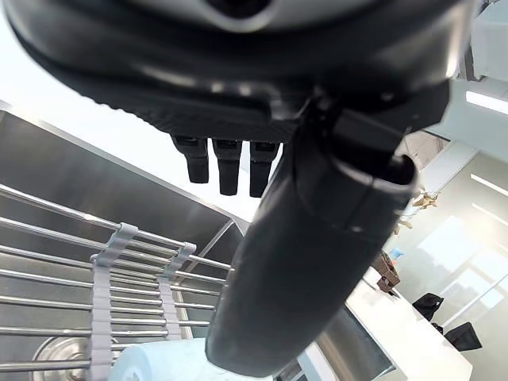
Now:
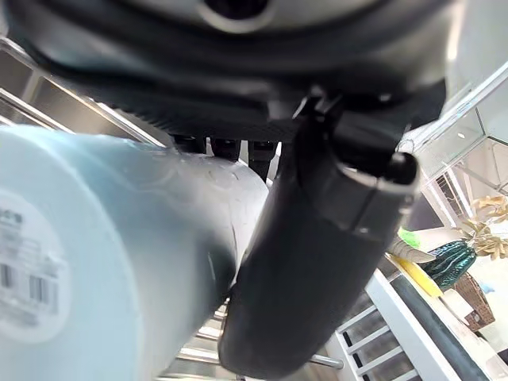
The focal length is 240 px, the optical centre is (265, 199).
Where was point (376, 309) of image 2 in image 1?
hidden
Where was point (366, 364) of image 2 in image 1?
hidden
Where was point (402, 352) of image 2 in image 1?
hidden
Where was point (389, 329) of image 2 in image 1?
hidden
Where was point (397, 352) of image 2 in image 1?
hidden
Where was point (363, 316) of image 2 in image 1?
hidden
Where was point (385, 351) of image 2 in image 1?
hidden
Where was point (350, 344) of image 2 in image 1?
hidden
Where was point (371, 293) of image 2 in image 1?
hidden
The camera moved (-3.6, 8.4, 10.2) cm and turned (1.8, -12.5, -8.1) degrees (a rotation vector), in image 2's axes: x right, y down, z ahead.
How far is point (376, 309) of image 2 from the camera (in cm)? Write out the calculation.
In image 1: hidden, so can't triangulate
Depth by eye: about 24.1 cm
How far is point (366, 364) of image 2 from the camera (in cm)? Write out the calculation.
In image 1: hidden, so can't triangulate
Depth by eye: about 22.2 cm
